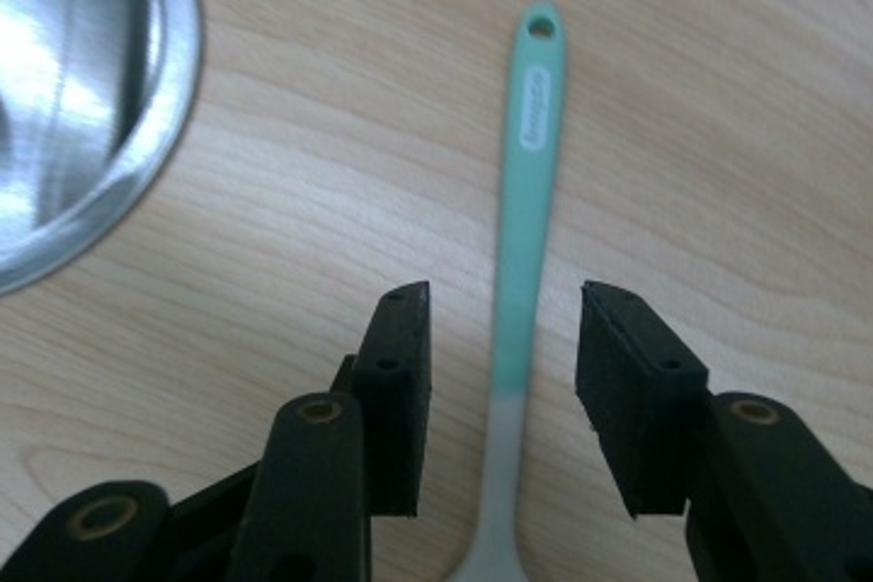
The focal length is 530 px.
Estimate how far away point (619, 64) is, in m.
0.153
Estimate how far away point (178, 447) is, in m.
0.137
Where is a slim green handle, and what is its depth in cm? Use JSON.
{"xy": [539, 49], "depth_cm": 14.7}
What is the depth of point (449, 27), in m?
0.153
